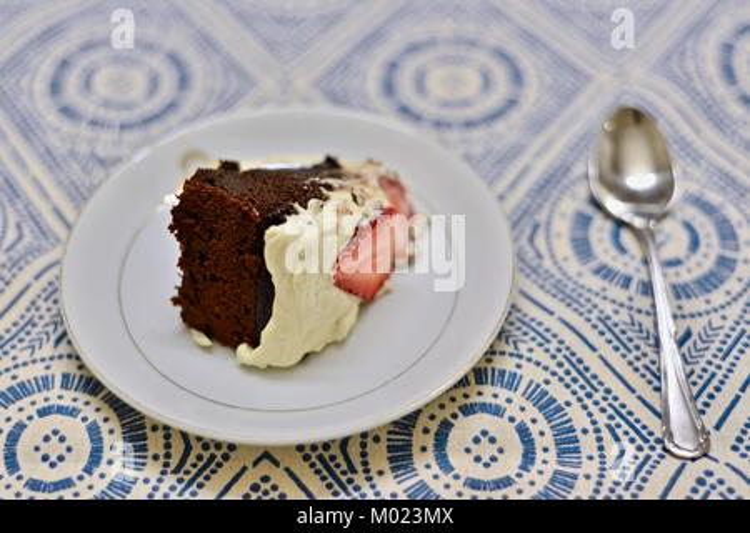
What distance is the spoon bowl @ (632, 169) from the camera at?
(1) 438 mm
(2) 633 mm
2
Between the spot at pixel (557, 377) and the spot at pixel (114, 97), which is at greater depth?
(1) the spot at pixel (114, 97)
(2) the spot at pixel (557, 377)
1
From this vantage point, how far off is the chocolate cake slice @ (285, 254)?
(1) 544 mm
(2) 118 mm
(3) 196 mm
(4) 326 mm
1
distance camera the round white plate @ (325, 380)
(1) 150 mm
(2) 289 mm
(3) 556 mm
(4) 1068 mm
3
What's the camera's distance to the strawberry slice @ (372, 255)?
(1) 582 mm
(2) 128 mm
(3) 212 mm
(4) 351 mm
1
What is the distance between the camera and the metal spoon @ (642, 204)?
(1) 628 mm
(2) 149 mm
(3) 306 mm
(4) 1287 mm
1
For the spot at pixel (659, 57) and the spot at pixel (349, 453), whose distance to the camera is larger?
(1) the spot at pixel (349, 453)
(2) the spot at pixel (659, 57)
2
